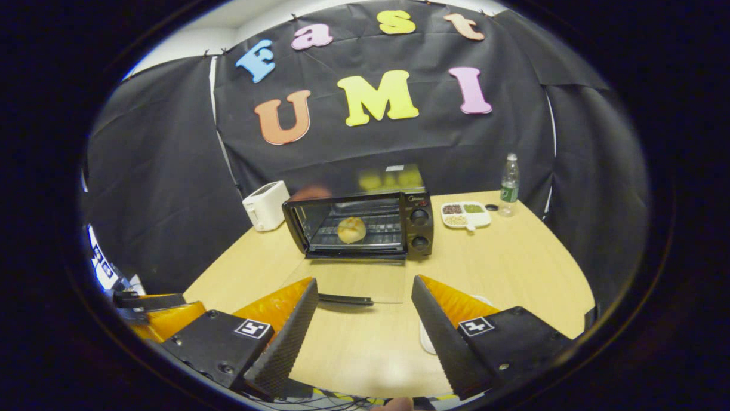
- What distance separates the bottle located at x=508, y=185 from the camera? [m]
- 0.453 m
- Estimate how far the divided tray located at x=465, y=215 lies from the bottle located at x=508, y=185 in the physical scene. [m]
- 0.175 m
- The divided tray located at x=465, y=215 is how far from the camera? [m]
- 0.511 m
- distance from camera to point x=314, y=341? [m]
- 0.250 m
- Give me the range from the camera to point x=390, y=123. [m]
- 0.810 m
- I'm wondering how far point x=240, y=195 is from point x=430, y=88. [m]
- 1.226 m
- Distance of point x=403, y=124 relative to point x=390, y=123? [m]
- 0.064 m
